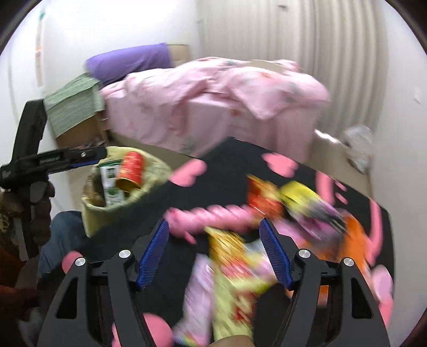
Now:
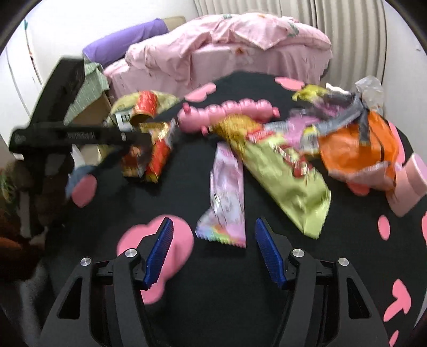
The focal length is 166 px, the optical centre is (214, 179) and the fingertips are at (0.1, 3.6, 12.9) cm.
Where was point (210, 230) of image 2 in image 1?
[184, 338]
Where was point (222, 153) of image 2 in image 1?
[200, 271]
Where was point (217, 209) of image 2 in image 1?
[190, 326]
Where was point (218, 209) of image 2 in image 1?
[191, 326]
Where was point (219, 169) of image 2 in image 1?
[194, 290]
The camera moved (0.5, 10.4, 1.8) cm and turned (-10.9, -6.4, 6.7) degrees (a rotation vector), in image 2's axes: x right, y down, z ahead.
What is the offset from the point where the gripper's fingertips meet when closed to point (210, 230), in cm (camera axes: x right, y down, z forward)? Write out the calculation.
In image 1: (184, 338)
Lens distortion: too large to triangulate
Depth by eye ≈ 11.4 cm
Right of the camera = (x − centre x) × depth / focal length = (210 − 214) × 11.4 / 166 = -0.3 cm
Down from the camera = (y − centre y) × depth / focal length = (230 − 179) × 11.4 / 166 = 3.5 cm
Offset = (right, down, depth) − fingertips = (-0.3, 3.5, 11.4) − (0.1, 3.6, 12.9) = (-0.4, -0.1, -1.5) cm
Would the fingertips close on that exact spot? yes
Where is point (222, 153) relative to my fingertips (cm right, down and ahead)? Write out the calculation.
In image 1: (200, 271)
Lens distortion: too large to triangulate
Depth by eye ≈ 17.5 cm
Right of the camera = (x − centre x) × depth / focal length = (222 − 214) × 17.5 / 166 = 0.8 cm
Down from the camera = (y − centre y) × depth / focal length = (153 − 179) × 17.5 / 166 = -2.7 cm
Offset = (right, down, depth) − fingertips = (0.8, -2.7, 17.5) − (0.1, 3.6, 12.9) = (0.7, -6.3, 4.6) cm
Would the fingertips close on that exact spot? no
